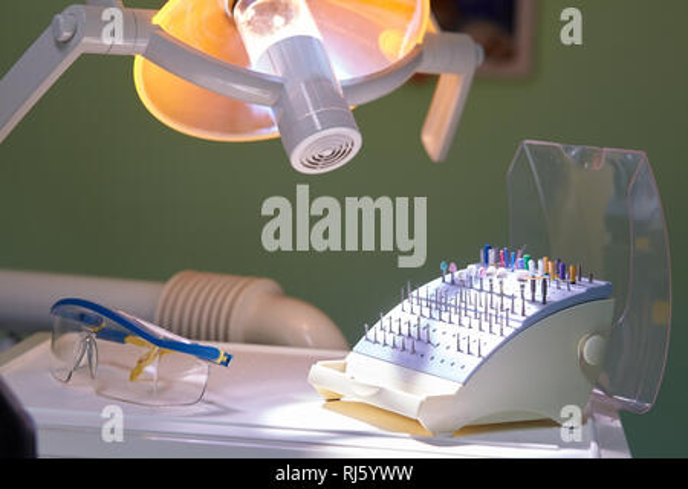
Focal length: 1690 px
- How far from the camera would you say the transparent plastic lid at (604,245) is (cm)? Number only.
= 151.6
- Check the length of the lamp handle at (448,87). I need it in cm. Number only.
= 11.7
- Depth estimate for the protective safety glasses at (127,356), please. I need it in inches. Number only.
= 58.9
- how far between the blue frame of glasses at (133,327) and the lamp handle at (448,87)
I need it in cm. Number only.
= 36.2
